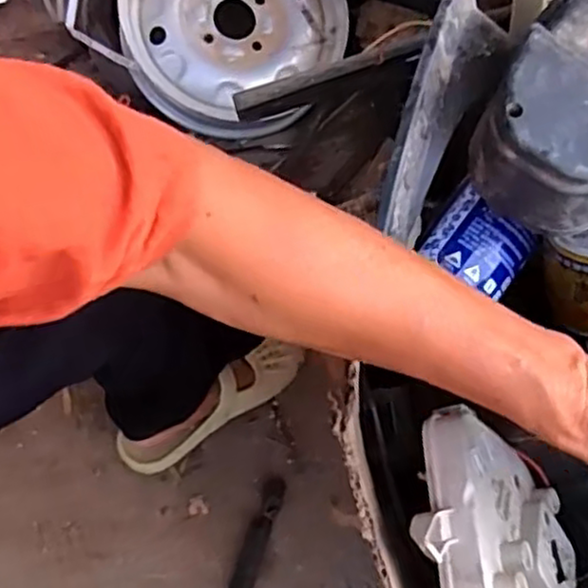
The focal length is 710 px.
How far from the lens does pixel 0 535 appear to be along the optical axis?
2.625 feet

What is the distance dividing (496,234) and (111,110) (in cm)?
25.8

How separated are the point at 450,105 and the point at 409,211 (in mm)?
65

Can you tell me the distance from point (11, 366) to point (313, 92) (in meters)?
0.653

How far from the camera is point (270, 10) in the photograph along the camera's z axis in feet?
3.278

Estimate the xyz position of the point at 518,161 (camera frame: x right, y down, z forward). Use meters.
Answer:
(0.116, -0.069, 0.361)

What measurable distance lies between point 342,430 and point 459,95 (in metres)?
0.207

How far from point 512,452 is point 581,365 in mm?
159

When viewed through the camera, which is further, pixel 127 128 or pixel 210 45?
pixel 210 45

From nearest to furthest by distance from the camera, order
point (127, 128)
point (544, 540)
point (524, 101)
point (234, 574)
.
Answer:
point (127, 128) < point (524, 101) < point (544, 540) < point (234, 574)

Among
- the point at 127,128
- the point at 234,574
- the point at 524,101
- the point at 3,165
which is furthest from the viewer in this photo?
the point at 234,574

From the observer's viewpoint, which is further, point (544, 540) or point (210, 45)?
point (210, 45)

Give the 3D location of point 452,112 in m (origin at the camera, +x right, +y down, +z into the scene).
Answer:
(0.089, -0.102, 0.392)

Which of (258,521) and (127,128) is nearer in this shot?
(127,128)

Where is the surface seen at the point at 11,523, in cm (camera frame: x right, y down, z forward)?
(-31.6, 25.8, 80.4)

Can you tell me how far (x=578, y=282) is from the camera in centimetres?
41.9

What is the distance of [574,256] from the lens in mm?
404

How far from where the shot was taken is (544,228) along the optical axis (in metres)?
0.392

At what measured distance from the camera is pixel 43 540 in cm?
79.4

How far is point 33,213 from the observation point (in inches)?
8.65

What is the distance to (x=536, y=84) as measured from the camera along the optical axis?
354mm

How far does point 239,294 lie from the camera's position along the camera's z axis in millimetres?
310

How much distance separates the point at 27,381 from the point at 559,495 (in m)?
0.372
